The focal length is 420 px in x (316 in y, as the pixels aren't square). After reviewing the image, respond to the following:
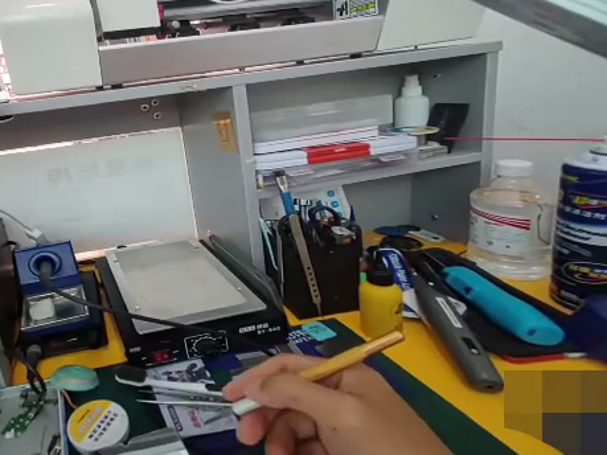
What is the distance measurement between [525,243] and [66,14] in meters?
0.584

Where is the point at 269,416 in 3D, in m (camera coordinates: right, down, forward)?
(-0.027, 0.148, 0.316)

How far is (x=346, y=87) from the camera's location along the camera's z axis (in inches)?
23.57

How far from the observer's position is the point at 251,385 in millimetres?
296

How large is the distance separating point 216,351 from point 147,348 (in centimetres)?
6.4

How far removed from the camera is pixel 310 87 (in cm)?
57.8

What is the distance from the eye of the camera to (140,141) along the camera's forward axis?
57.4 centimetres

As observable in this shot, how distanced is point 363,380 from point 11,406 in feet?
0.979

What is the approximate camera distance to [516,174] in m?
0.608

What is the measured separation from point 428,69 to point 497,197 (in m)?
0.227

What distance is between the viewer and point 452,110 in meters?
0.643

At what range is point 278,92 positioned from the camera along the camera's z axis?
0.548 m

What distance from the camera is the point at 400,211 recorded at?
2.612ft

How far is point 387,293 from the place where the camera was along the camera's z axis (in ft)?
1.659

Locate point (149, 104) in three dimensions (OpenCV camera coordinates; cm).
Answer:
(-19.3, -21.8, 55.0)

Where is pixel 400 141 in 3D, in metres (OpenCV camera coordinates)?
(0.108, -0.135, 0.575)
